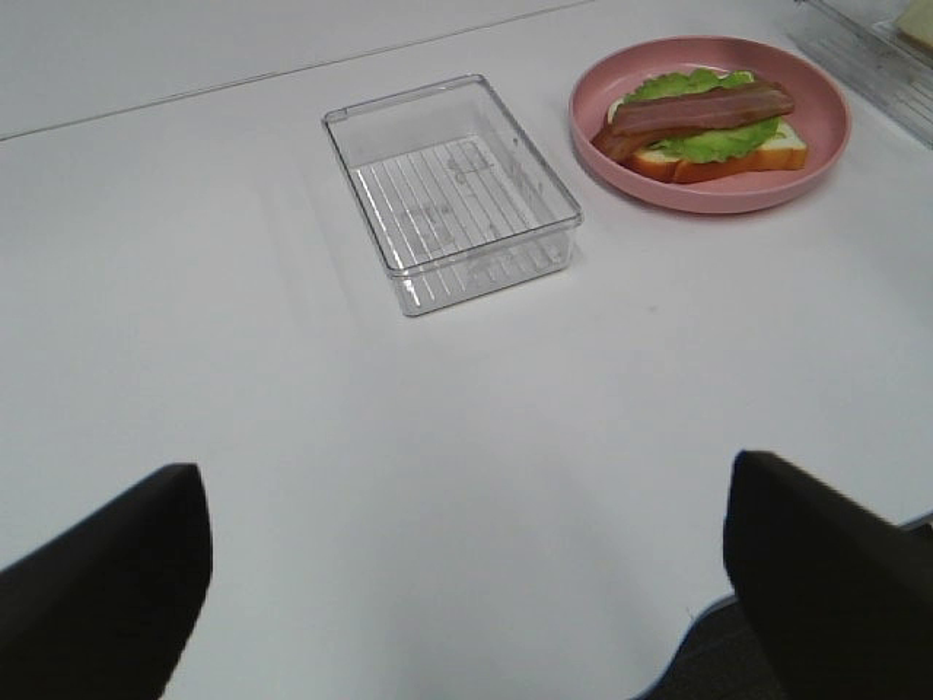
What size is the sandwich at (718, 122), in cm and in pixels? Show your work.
True size ≈ 14.6 cm
Endpoints: (593, 139), (788, 113)
Size in pixels = √((788 - 593)² + (139 - 113)²) = 197 px
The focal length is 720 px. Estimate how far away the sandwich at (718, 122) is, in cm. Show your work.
Depth = focal length × true size / size in pixels = 720 × 14.6 / 197 = 53.4 cm
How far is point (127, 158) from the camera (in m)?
0.61
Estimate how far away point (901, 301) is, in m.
0.46
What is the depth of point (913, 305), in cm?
45.9
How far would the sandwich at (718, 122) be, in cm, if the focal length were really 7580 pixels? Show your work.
Depth = focal length × true size / size in pixels = 7580 × 14.6 / 197 = 561.8 cm
